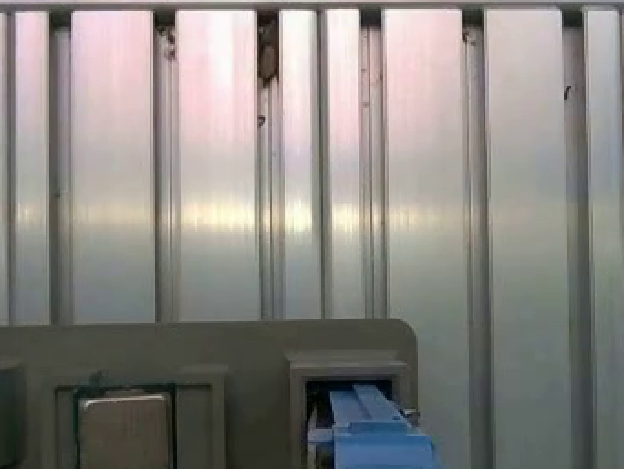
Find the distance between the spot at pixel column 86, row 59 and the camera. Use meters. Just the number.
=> 0.286
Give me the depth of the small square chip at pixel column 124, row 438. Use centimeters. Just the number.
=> 25.3
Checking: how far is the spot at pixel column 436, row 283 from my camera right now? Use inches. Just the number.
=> 11.0
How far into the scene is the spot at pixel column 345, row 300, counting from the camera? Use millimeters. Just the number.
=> 277
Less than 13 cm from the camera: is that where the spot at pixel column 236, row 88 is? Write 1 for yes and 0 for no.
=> 0
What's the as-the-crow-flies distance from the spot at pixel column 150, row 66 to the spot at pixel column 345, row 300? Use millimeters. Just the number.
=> 117
